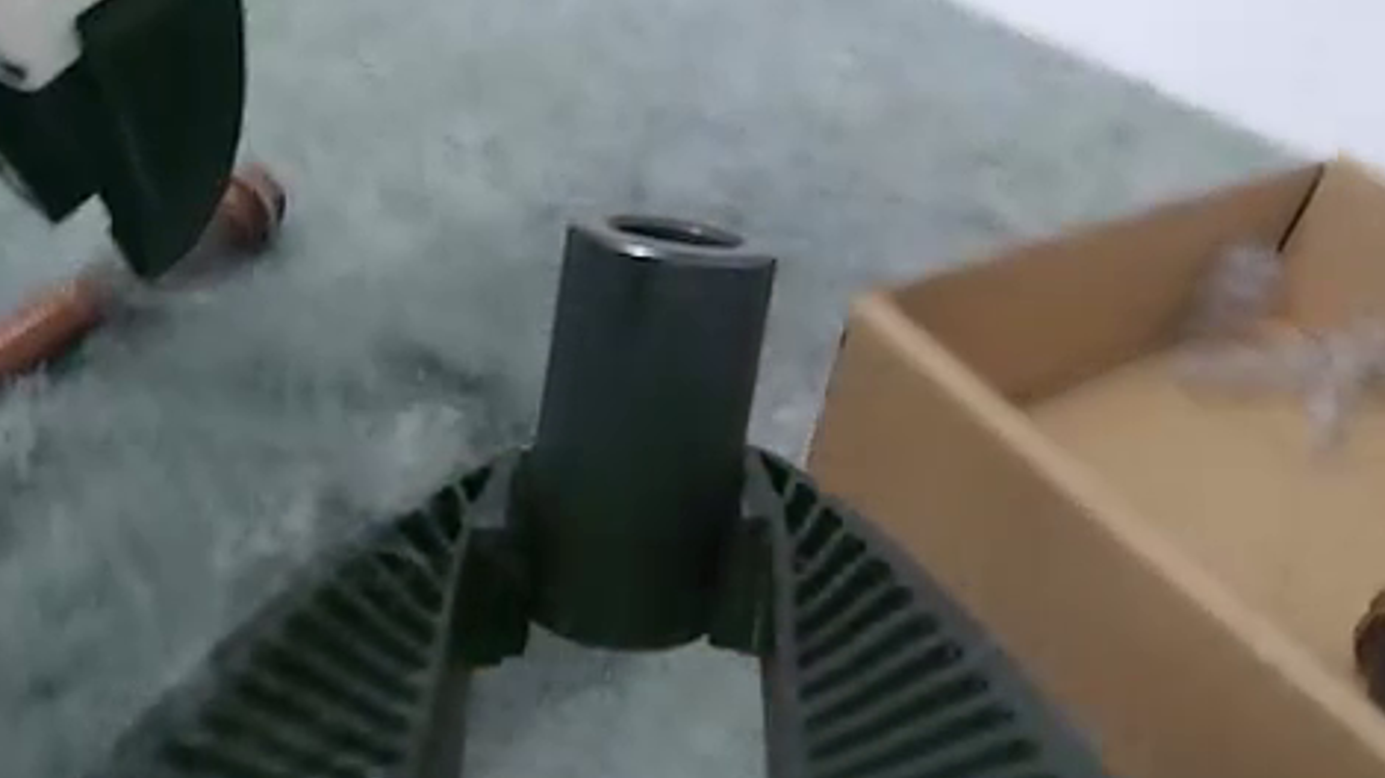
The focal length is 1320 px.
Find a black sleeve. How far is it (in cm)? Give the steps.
Pixel: (640, 390)
Edges: (540, 416), (746, 450)
Apparent size = sqrt((746 - 540)^2 + (450 - 416)^2) = 209 px
Physical size: about 1.9 cm
Depth = focal length * physical size / apparent size = 1320 * 1.9 / 209 = 12.0 cm
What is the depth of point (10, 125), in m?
0.19
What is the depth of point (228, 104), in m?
0.18
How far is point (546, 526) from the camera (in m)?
0.12
